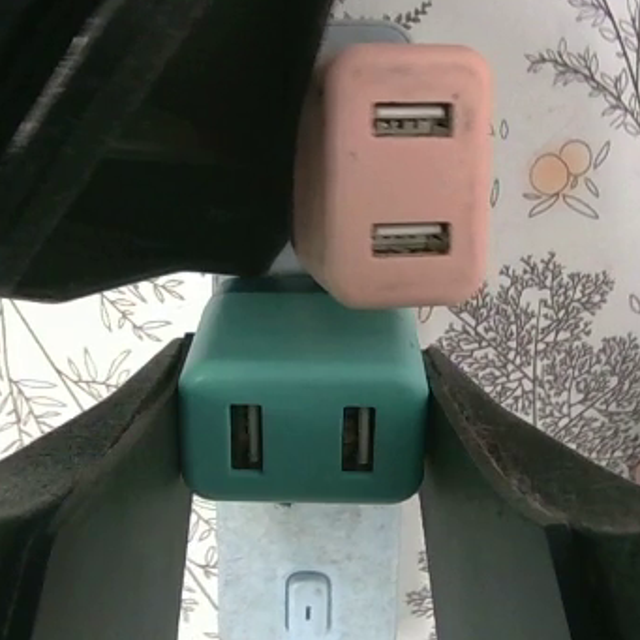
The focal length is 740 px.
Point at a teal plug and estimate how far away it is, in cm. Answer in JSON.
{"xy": [303, 389], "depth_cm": 11.7}
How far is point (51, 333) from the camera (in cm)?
19.4
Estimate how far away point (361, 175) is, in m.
0.107
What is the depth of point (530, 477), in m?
0.081
